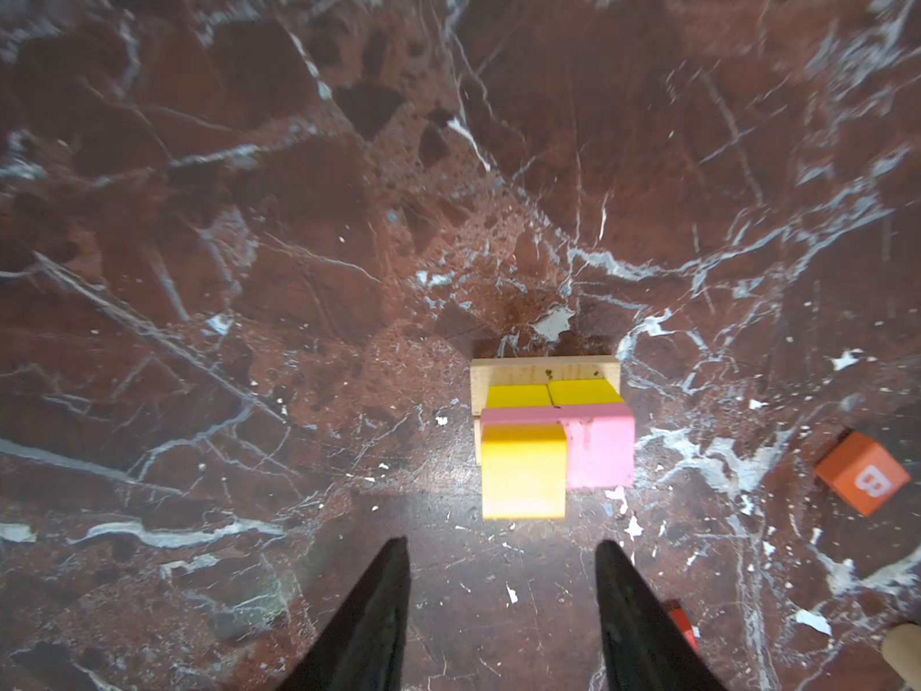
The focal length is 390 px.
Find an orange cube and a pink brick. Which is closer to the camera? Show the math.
Orange cube: at (864, 473), depth: about 20.6 cm
Pink brick: at (598, 445), depth: about 15.2 cm
Depths: 15.2 < 20.6
Answer: pink brick
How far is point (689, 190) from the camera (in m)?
0.190
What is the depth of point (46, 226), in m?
0.191
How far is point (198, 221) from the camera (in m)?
0.191
